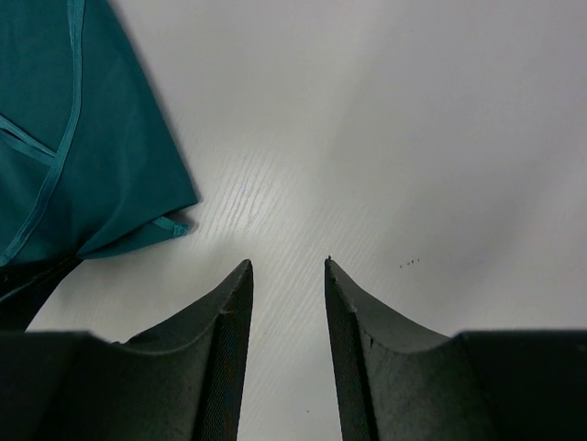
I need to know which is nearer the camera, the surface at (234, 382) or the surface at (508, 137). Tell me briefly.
That would be the surface at (234, 382).
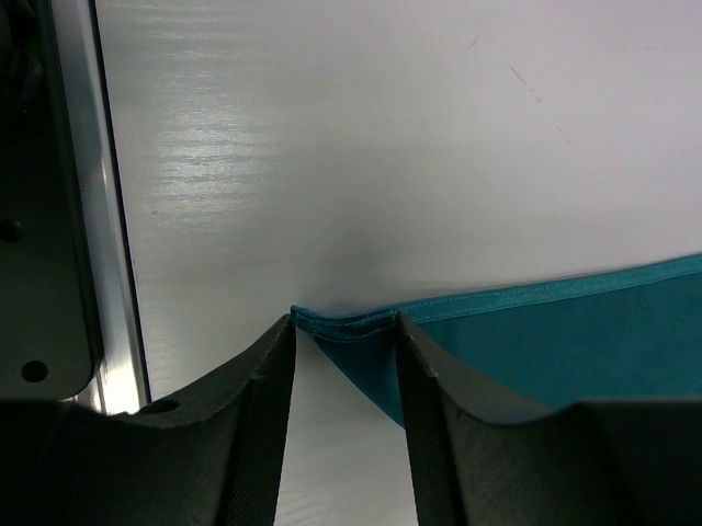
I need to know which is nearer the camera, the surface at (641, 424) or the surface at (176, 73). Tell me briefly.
That would be the surface at (641, 424).
